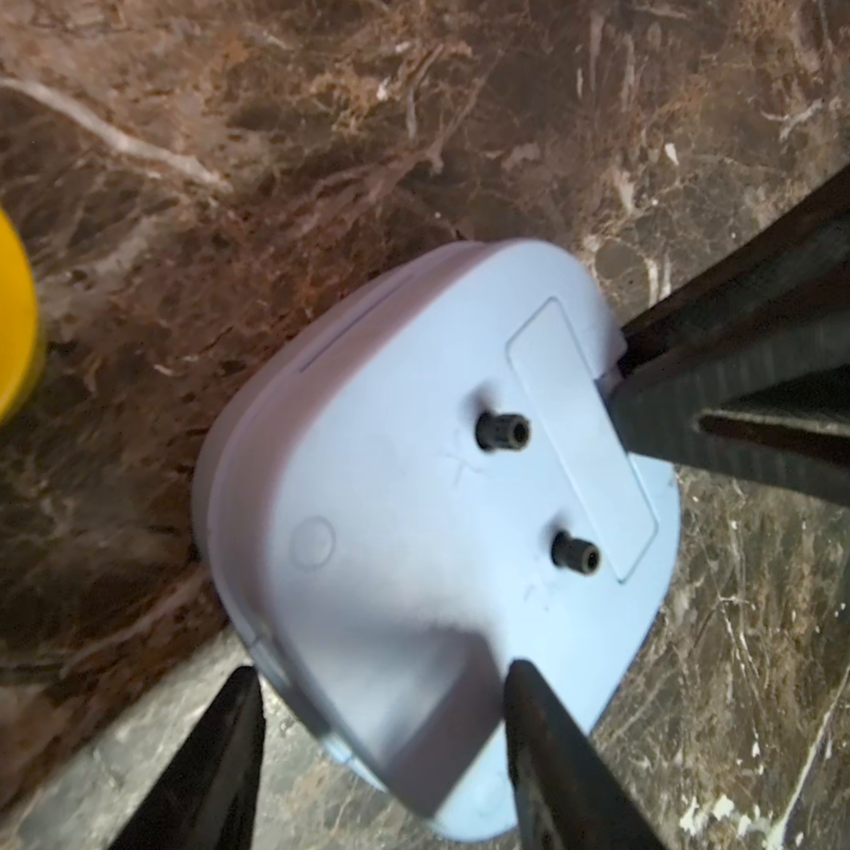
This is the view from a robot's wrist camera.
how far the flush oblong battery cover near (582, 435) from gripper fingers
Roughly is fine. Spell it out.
fifty-nine millimetres

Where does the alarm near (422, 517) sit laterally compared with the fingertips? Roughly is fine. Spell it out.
right: seven millimetres

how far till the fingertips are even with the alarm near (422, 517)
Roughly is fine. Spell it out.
seven millimetres

